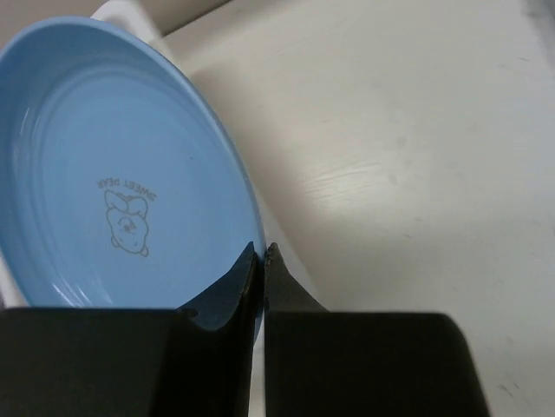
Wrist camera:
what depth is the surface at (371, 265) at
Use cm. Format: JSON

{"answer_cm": 39.1}

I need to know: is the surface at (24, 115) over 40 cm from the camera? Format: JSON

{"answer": false}

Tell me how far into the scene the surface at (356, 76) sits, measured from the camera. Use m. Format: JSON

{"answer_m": 0.421}

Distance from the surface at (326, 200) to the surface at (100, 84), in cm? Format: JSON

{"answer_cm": 29.1}

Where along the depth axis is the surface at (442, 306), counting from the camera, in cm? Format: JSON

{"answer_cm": 36.2}

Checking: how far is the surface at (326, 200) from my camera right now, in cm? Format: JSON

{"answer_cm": 41.8}

